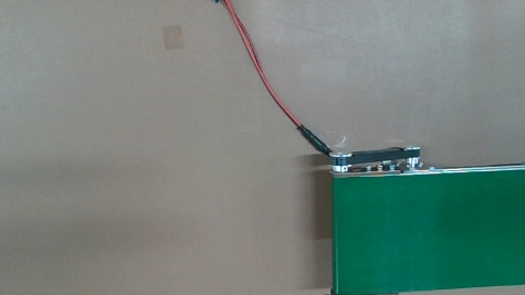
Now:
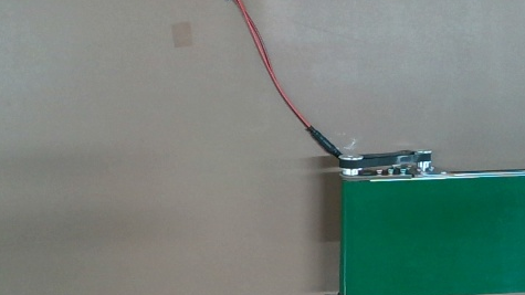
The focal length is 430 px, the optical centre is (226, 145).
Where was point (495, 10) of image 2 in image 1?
[480, 8]
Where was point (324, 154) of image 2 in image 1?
[315, 152]
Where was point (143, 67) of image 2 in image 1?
[135, 70]
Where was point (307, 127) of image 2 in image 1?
[298, 126]
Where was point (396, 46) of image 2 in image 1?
[383, 45]
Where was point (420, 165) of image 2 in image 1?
[409, 161]
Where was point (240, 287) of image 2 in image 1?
[235, 286]
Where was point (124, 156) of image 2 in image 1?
[118, 157]
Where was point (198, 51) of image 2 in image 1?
[189, 53]
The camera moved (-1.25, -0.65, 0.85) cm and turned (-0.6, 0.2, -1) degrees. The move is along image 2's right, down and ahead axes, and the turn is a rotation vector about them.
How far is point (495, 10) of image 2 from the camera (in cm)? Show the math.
In image 1: (480, 8)
Lens distortion: small
Without the rotation = (480, 8) rotated by (0.6, -0.2, 1) degrees = (481, 8)
Disparity in x = 481 − 495 = -14 px
Pixels from centre = 481 − 226 = 255 px
Depth = (focal length × move right − pixels from centre × move ahead) / disparity = (430 × (-1.25) − 255 × 0.85) / (-14) = (-537.5 − 216.75) / (-14) = -754.25 / (-14) = 53.9 cm
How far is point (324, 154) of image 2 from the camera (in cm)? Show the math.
In image 1: (315, 152)
Lens distortion: small
Without the rotation = (315, 152) rotated by (0.6, -0.2, 1) degrees = (313, 149)
Disparity in x = 313 − 324 = -11 px
Pixels from centre = 313 − 226 = 87 px
Depth = (focal length × move right − pixels from centre × move ahead) / disparity = (430 × (-1.25) − 87 × 0.85) / (-11) = (-537.5 − 73.95) / (-11) = -611.45 / (-11) = 55.6 cm
